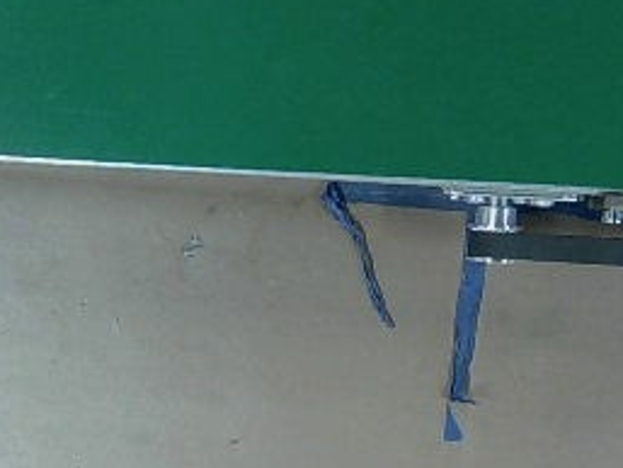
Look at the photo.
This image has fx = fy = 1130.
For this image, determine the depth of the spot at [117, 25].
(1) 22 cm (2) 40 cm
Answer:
(2)
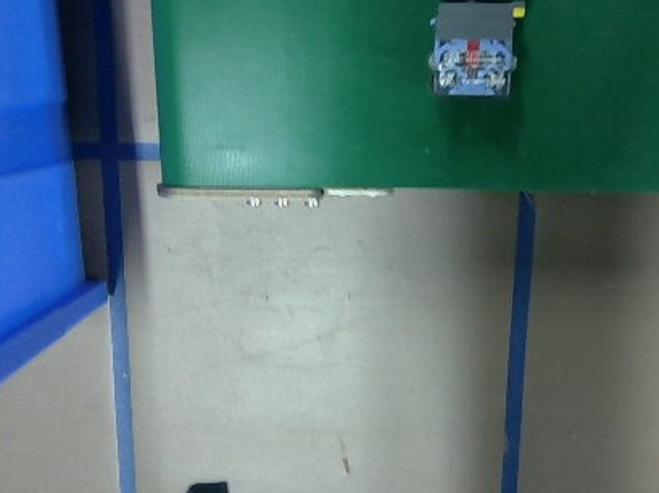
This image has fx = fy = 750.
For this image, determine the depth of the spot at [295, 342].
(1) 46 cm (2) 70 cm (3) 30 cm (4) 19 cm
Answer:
(1)
